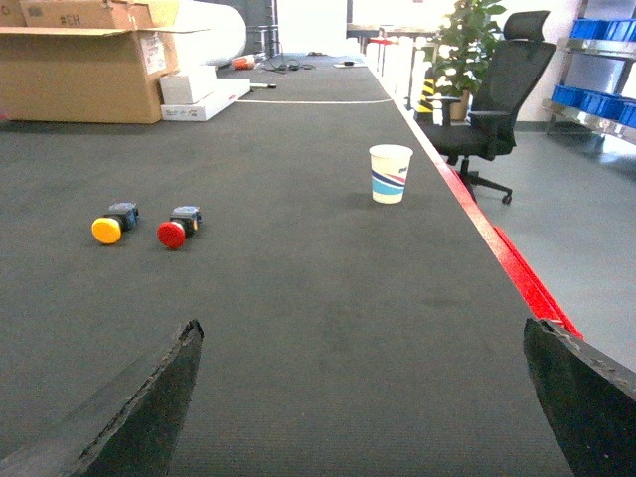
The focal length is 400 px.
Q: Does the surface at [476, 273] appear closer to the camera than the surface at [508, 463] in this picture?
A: No.
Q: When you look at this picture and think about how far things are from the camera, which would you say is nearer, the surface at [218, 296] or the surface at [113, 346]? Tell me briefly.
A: The surface at [113, 346] is the nearer one.
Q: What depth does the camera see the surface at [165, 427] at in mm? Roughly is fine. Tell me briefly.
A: Estimated at 82 mm.
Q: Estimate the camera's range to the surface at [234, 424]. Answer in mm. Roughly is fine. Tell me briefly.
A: Depth: 334 mm.
